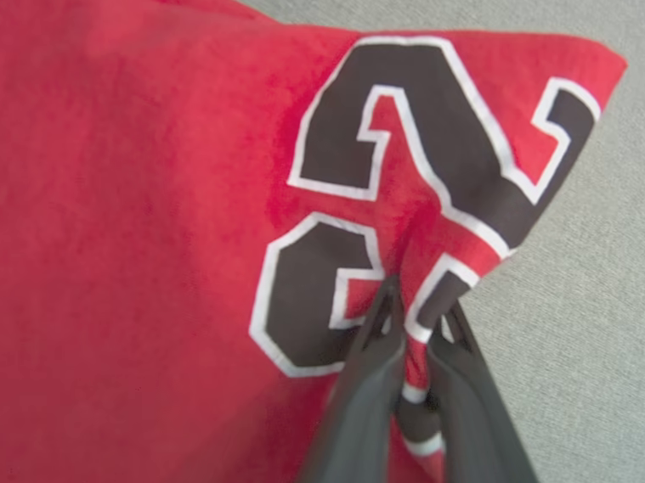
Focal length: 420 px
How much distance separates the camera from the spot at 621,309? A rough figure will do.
Approximately 217mm.
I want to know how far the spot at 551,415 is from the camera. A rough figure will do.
Approximately 199mm.
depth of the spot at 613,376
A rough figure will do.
Approximately 213mm.
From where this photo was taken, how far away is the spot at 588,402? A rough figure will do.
Approximately 206mm.
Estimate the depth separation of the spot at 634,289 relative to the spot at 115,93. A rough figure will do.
Approximately 94mm.
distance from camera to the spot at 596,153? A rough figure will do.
Approximately 218mm.
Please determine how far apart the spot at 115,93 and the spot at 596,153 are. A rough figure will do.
Approximately 233mm.
